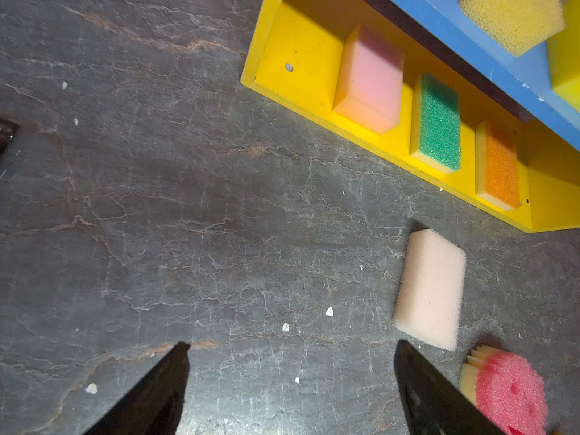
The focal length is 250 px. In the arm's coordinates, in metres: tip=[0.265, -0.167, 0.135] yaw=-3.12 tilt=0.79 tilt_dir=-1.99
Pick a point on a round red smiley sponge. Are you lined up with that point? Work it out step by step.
Round red smiley sponge: pixel (501, 382)
Where the gripper would land, going straight down: (228, 314)
Gap right in the image ≈ 0.296 m
Gap up in the image ≈ -0.079 m
Image right, in the arm's axes = (cos(yaw), sin(yaw)) = (cos(-3.12), sin(-3.12)) = (-1.000, -0.022)
Image up, in the arm's axes = (-sin(yaw), cos(yaw)) = (0.022, -1.000)
Move = gap right × image right + gap up × image up = 0.296 × (-1.000, -0.022) + (-0.079) × (0.022, -1.000) = (-0.298, 0.072) m
New position = tip + move = (0.265, -0.167) + (-0.298, 0.072) = (-0.033, -0.095) m
Distance to move = √((-0.298)² + 0.072²) = 0.307 m
Lined up (within 0.02 m)? 0.307 ≥ 0.02, so no
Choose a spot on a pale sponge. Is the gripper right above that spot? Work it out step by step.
Pale sponge: pixel (430, 289)
Where the gripper would land, going straight down: (228, 314)
Gap right in the image ≈ 0.213 m
Gap up in the image ≈ 0.016 m
Image right, in the arm's axes = (cos(yaw), sin(yaw)) = (cos(-3.12), sin(-3.12)) = (-1.000, -0.022)
Image up, in the arm's axes = (-sin(yaw), cos(yaw)) = (0.022, -1.000)
Move = gap right × image right + gap up × image up = 0.213 × (-1.000, -0.022) + 0.016 × (0.022, -1.000) = (-0.213, -0.021) m
New position = tip + move = (0.265, -0.167) + (-0.213, -0.021) = (0.052, -0.188) m
Distance to move = √((-0.213)² + (-0.021)²) = 0.214 m
Lined up (within 0.02 m)? 0.214 ≥ 0.02, so no
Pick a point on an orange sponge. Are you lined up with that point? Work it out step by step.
Orange sponge: pixel (496, 144)
Where the gripper would land, going straight down: (228, 314)
Gap right in the image ≈ 0.385 m
Gap up in the image ≈ 0.213 m
Image right, in the arm's axes = (cos(yaw), sin(yaw)) = (cos(-3.12), sin(-3.12)) = (-1.000, -0.022)
Image up, in the arm's axes = (-sin(yaw), cos(yaw)) = (0.022, -1.000)
Move = gap right × image right + gap up × image up = 0.385 × (-1.000, -0.022) + 0.213 × (0.022, -1.000) = (-0.380, -0.221) m
New position = tip + move = (0.265, -0.167) + (-0.380, -0.221) = (-0.115, -0.388) m
Distance to move = √((-0.380)² + (-0.221)²) = 0.440 m
Lined up (within 0.02 m)? 0.440 ≥ 0.02, so no
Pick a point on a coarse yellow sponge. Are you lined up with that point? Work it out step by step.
Coarse yellow sponge: pixel (520, 23)
Where the gripper would land, going straight down: (228, 314)
Gap right in the image ≈ 0.156 m
Gap up in the image ≈ 0.185 m
Image right, in the arm's axes = (cos(yaw), sin(yaw)) = (cos(-3.12), sin(-3.12)) = (-1.000, -0.022)
Image up, in the arm's axes = (-sin(yaw), cos(yaw)) = (0.022, -1.000)
Move = gap right × image right + gap up × image up = 0.156 × (-1.000, -0.022) + 0.185 × (0.022, -1.000) = (-0.152, -0.188) m
New position = tip + move = (0.265, -0.167) + (-0.152, -0.188) = (0.113, -0.355) m
Distance to move = √((-0.152)² + (-0.188)²) = 0.242 m
Lined up (within 0.02 m)? 0.242 ≥ 0.02, so no
